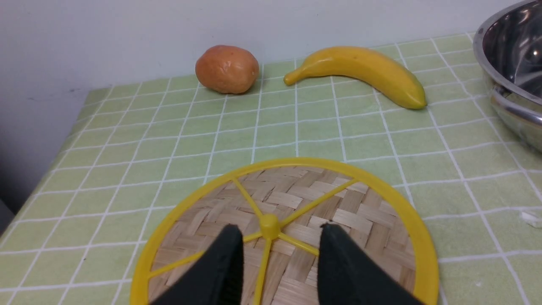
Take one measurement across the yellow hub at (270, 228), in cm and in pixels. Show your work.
Actual size ≈ 1.9 cm
Endpoints: (267, 214), (273, 239)
Size in the image = √((273 - 267)² + (239 - 214)²) = 26 px
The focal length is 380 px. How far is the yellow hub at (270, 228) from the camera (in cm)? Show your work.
Depth = focal length · actual size / size in the image = 380 · 1.9 / 26 = 27.8 cm
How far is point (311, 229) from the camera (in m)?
0.283
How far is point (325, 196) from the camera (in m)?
0.305
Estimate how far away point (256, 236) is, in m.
0.285
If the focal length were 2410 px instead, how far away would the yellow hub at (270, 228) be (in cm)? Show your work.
Depth = focal length · actual size / size in the image = 2410 · 1.9 / 26 = 176.1 cm
